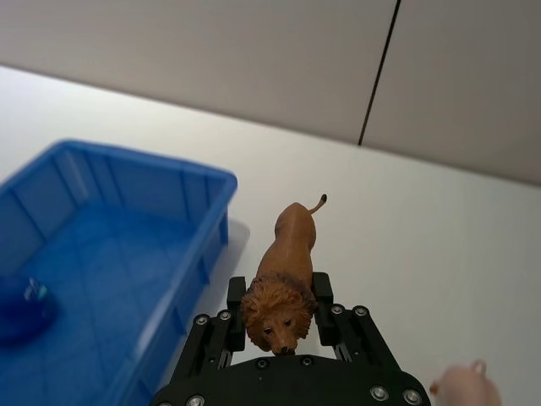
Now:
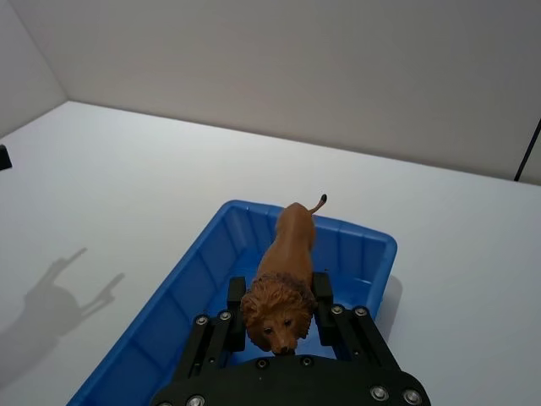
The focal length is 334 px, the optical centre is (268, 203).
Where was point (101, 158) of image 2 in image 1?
out of view
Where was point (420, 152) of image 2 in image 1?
[280, 116]
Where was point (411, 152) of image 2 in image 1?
[272, 116]
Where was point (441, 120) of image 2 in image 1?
[296, 83]
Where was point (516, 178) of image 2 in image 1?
[358, 143]
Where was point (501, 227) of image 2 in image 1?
[342, 181]
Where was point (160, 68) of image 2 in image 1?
out of view
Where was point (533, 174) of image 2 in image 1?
[370, 139]
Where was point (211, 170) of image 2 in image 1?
[60, 124]
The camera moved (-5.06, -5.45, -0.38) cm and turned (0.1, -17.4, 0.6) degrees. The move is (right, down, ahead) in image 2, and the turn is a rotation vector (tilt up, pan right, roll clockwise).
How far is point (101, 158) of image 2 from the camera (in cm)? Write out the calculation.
In image 1: out of view, so can't triangulate
Depth by eye ≈ 61.1 cm
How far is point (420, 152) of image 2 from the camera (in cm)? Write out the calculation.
In image 1: (280, 116)
Lens distortion: small
Corrected for the turn = (280, 116) rotated by (-0.1, 17.4, -0.6) degrees = (385, 111)
Parallax in y = 111 − 152 = -41 px
Pixels from centre = 111 − 203 = -92 px
Depth = (focal length × move down − pixels from centre × move ahead) / parallax = (334 × (-5.45) − (-92) × (-0.38)) / (-41) = (-1820.3 − 34.96) / (-41) = -1855.26 / (-41) = 45.3 cm
